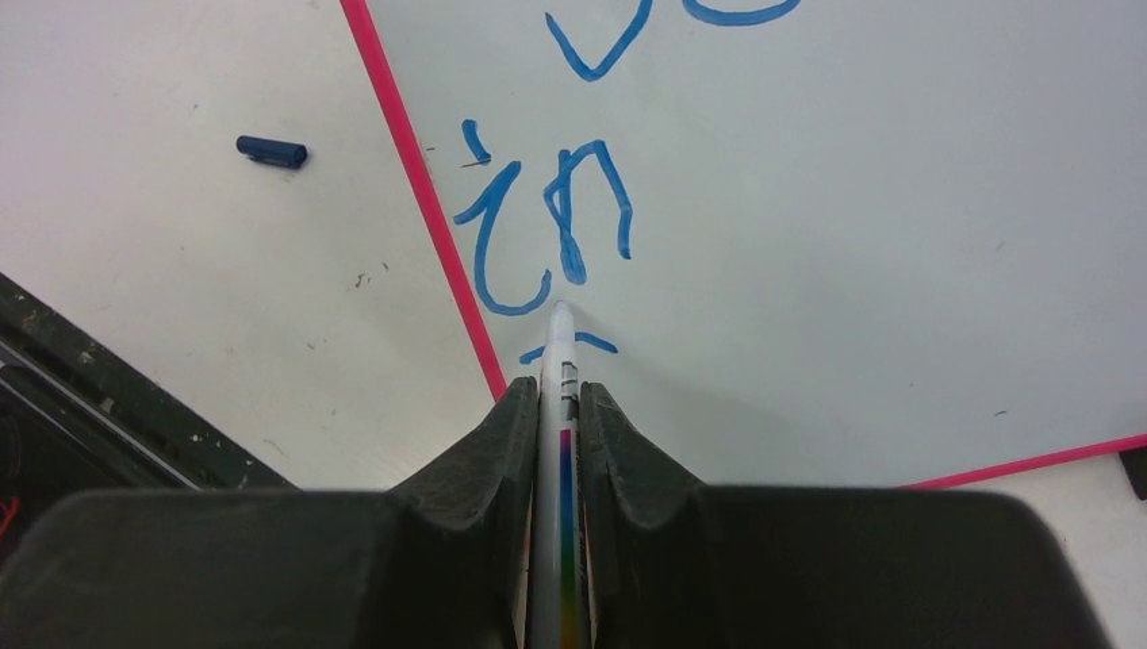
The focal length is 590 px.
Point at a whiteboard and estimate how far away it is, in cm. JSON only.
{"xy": [840, 242], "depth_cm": 18.3}
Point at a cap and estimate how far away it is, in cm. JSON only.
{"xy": [273, 152], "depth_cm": 33.9}
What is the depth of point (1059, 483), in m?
0.256
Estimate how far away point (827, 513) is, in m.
0.032
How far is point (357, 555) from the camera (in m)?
0.031
